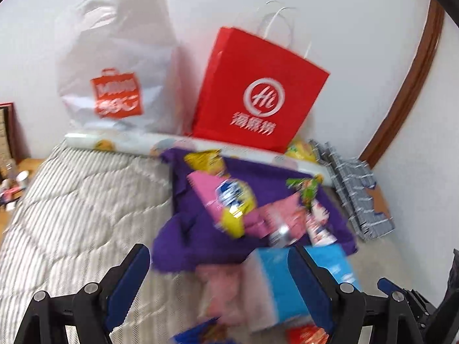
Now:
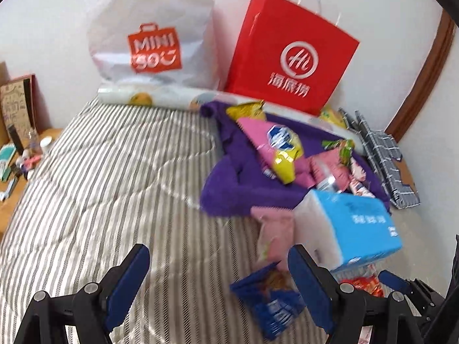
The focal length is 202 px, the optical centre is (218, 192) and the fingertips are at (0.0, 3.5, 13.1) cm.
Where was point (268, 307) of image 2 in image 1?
out of view
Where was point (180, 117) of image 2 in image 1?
[142, 164]
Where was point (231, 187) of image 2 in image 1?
[178, 247]
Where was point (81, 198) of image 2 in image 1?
[49, 251]
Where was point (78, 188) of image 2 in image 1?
[47, 240]
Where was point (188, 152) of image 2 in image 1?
[144, 205]
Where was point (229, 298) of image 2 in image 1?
out of view
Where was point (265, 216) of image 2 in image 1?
[209, 274]
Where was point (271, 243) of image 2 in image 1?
[212, 301]
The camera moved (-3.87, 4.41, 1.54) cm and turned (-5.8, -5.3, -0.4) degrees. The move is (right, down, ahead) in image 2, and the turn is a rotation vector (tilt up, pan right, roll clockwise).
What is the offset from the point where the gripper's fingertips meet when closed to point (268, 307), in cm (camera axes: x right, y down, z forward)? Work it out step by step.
In image 1: out of view, so can't triangulate
Depth ≈ 14.0 cm
Right of the camera ≈ 4.0 cm
Down from the camera ≈ 9.2 cm
From the fingertips = (right, down, depth) − fingertips = (4.0, 9.2, 14.0) − (0.0, 3.5, 13.1) = (4.0, 5.7, 0.9) cm
Between the fingers? no
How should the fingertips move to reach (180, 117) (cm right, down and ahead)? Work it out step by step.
In image 1: (142, 164)
Lens distortion: too large to triangulate
Depth ≈ 32.9 cm
Right of the camera ≈ -6.6 cm
Down from the camera ≈ -13.1 cm
From the fingertips = (right, down, depth) − fingertips = (-6.6, -13.1, 32.9) − (0.0, 3.5, 13.1) = (-6.6, -16.6, 19.8) cm
Between the fingers? no
